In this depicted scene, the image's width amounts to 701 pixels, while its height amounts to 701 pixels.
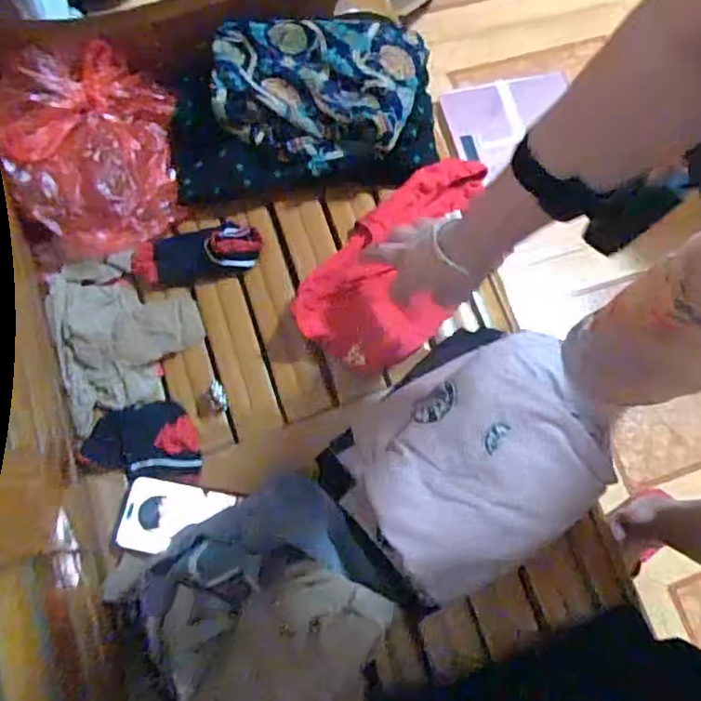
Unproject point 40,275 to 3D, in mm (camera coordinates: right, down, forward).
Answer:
(-358, -86, 696)

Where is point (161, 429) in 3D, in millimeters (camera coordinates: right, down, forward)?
(-211, 89, 673)

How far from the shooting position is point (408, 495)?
1.827 feet

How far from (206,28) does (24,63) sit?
213mm

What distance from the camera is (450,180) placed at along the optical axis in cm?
71.2

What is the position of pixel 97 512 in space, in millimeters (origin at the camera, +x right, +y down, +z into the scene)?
(-265, 170, 631)

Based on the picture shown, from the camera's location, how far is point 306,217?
2.292 ft

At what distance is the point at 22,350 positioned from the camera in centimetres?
65.2

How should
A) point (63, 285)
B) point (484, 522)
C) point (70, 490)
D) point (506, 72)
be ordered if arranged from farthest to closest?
point (506, 72) → point (63, 285) → point (70, 490) → point (484, 522)

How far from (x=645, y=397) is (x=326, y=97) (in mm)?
551

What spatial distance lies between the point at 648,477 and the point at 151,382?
0.78 m

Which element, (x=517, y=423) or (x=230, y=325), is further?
(x=230, y=325)

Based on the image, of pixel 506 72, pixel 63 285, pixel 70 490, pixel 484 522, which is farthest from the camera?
pixel 506 72

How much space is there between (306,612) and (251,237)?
0.41m

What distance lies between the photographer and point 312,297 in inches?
25.79

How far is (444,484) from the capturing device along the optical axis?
56.3cm

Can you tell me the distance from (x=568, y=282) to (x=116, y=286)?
74.0 centimetres

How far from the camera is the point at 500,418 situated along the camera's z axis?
1.875 feet

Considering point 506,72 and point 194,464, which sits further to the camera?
point 506,72

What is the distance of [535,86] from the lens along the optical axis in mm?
1113

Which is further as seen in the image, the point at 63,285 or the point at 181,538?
the point at 63,285

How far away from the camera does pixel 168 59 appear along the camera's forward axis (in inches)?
28.92

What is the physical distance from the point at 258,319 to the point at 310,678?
37.5 cm
